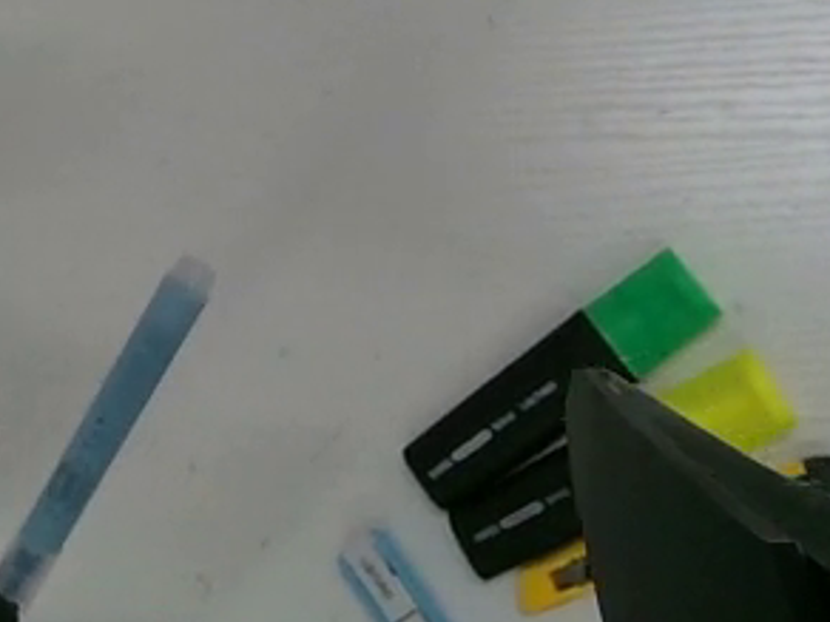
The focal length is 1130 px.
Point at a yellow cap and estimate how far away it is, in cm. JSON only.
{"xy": [737, 401], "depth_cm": 32.1}
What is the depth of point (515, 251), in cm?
36.1
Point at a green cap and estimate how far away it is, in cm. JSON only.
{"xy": [660, 305], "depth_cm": 33.1}
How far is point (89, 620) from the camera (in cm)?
39.1
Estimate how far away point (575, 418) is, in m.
0.148
